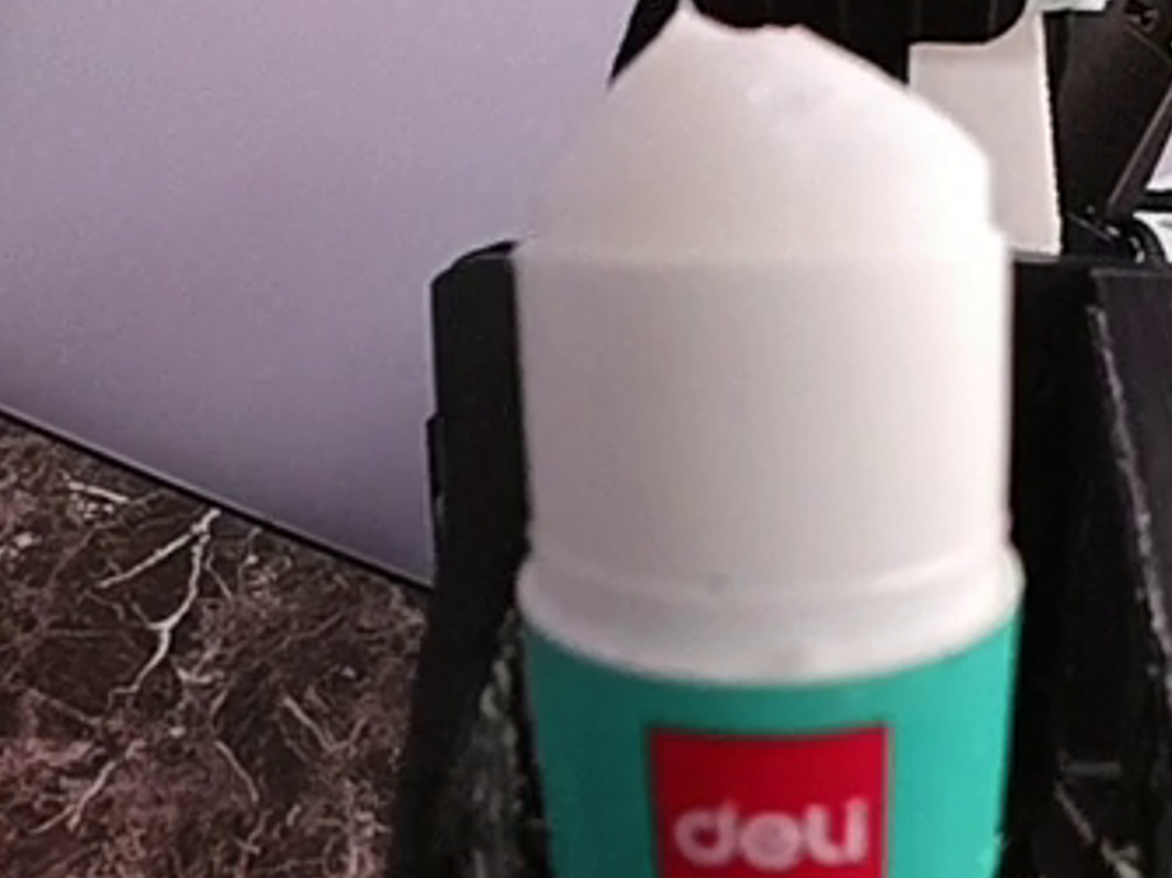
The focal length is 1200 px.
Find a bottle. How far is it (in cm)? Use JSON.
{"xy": [771, 582], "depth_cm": 4.5}
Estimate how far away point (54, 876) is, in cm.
42.2
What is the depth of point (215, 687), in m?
0.559
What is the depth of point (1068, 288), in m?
0.122
